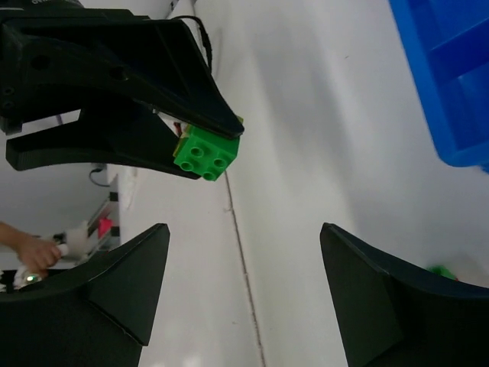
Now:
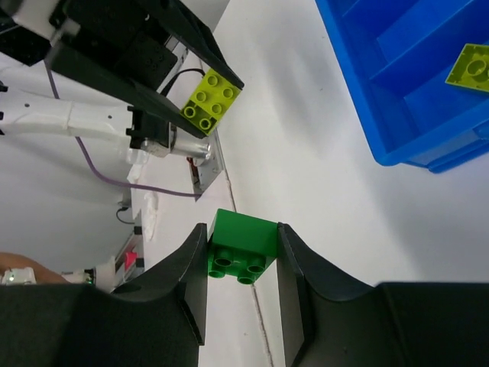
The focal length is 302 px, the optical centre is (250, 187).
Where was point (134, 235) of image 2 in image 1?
[110, 202]
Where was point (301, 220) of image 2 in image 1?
[308, 208]
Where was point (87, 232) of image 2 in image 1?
[56, 192]
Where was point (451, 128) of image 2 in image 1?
out of view
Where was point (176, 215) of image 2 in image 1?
[158, 186]
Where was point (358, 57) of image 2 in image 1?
[418, 19]
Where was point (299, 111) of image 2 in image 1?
[315, 81]
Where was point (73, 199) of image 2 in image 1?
hidden
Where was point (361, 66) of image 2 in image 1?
[422, 31]
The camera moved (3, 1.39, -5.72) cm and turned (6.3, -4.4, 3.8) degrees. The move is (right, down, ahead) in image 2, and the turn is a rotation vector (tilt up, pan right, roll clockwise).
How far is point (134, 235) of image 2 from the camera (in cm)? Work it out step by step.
Same point in image 1: (110, 202)
Lens distortion: small
With the camera's turn undone = (110, 202) rotated by (-6.3, 4.4, -3.8) degrees = (138, 243)
Disparity in y = 243 - 235 = 8 px, too small to triangulate
Depth ≈ 96.7 cm
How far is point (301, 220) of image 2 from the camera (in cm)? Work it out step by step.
Same point in image 1: (308, 208)
Lens distortion: small
With the camera's turn undone = (308, 208) rotated by (-6.3, 4.4, -3.8) degrees = (336, 238)
Disparity in x = 336 - 301 = 35 px
Pixels from centre = 336 - 250 = 86 px
Depth = (focal length × move right - pixels from centre × move ahead) / disparity = (302 × 3 - 86 × (-5.72)) / 35 = (906 - (-491.92)) / 35 = 1397.92 / 35 = 39.9 cm
